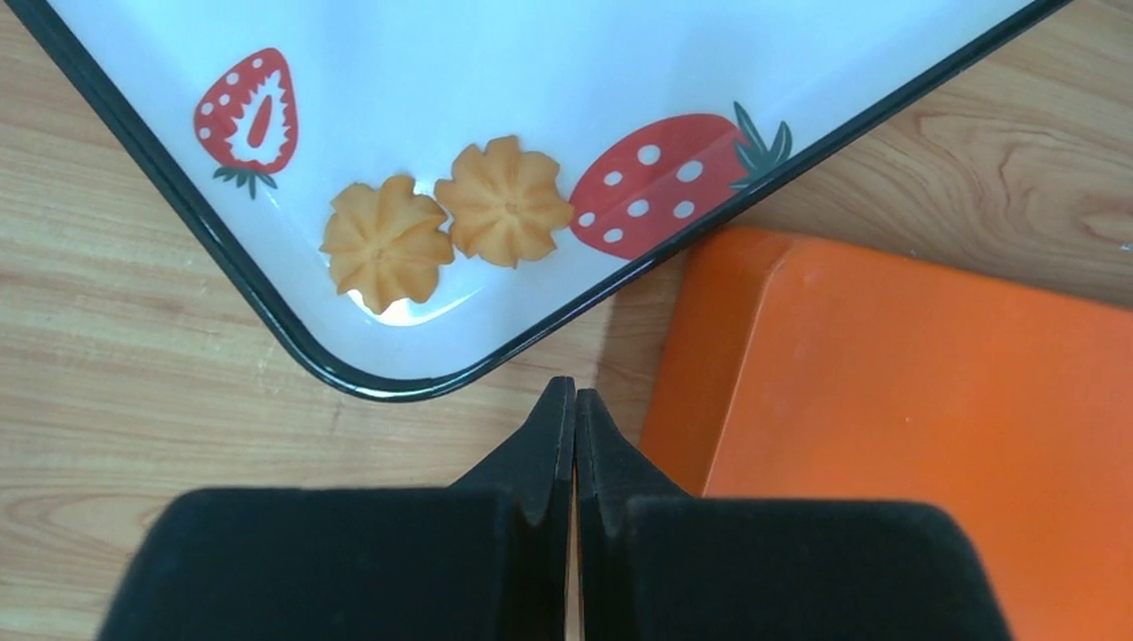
Of the pair the orange box and the scalloped golden cookie at <388, 246>, the one farther out is the scalloped golden cookie.
The scalloped golden cookie at <388, 246> is approximately 3.9 cm in width.
The Euclidean distance from the glossy round-cornered strawberry tray at <430, 163> to the orange box at <879, 374> measures 15.1 cm.
